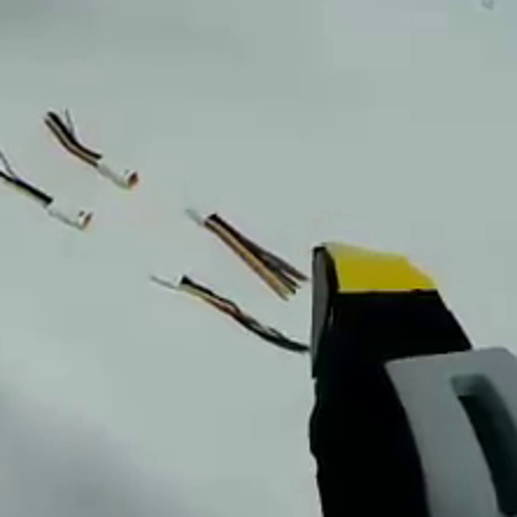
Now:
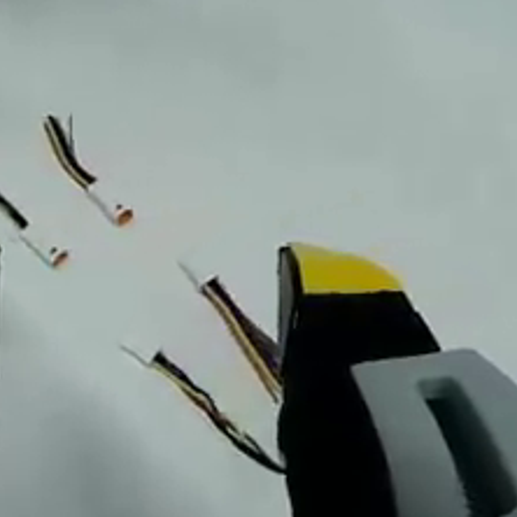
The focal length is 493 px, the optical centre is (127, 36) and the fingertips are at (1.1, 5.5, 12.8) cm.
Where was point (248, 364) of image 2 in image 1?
[259, 278]
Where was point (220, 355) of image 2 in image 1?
[235, 272]
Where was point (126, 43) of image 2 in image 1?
[100, 45]
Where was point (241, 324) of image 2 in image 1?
[247, 248]
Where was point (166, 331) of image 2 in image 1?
[186, 261]
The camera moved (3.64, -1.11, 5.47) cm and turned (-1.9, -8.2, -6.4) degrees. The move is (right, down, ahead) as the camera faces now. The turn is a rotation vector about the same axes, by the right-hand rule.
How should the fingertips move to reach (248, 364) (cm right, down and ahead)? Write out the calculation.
Match in image 1: (259, 278)
Lens distortion: too large to triangulate
Estimated depth ≈ 16.8 cm
Right of the camera ≈ 5.0 cm
Down from the camera ≈ 13.7 cm
From the fingertips = (right, down, depth) - fingertips = (5.0, 13.7, 16.8) - (1.1, 5.5, 12.8) = (3.9, 8.2, 4.0) cm
Between the fingers? no
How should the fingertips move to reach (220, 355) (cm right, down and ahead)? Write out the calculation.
Match in image 1: (235, 272)
Lens distortion: too large to triangulate
Estimated depth ≈ 17.4 cm
Right of the camera ≈ 3.9 cm
Down from the camera ≈ 13.5 cm
From the fingertips = (right, down, depth) - fingertips = (3.9, 13.5, 17.4) - (1.1, 5.5, 12.8) = (2.8, 8.0, 4.6) cm
Between the fingers? no
